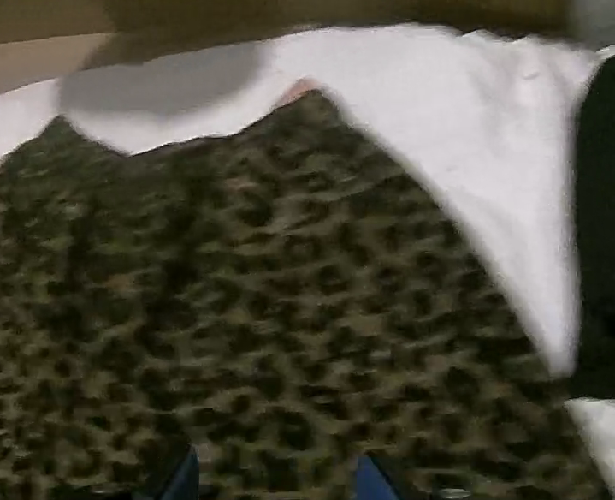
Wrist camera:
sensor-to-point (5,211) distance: 0.495 metres
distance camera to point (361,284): 0.373 metres
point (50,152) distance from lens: 0.518 metres
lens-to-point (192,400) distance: 0.365 metres
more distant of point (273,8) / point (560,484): point (273,8)
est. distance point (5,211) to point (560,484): 0.458 metres
